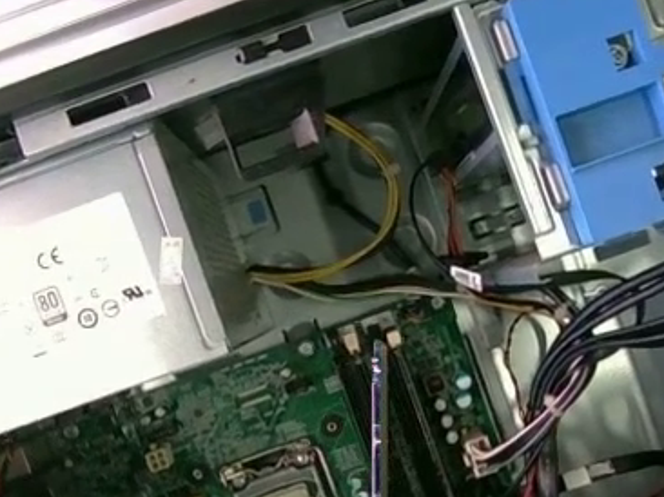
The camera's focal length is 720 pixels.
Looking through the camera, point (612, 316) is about 30 cm away.
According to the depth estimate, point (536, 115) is 23 cm from the camera.
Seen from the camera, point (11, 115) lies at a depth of 23 cm.
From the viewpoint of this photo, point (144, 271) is 24 cm away.
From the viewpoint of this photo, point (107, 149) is 24 cm away.
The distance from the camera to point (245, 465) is 37 cm.
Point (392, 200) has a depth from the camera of 34 cm.
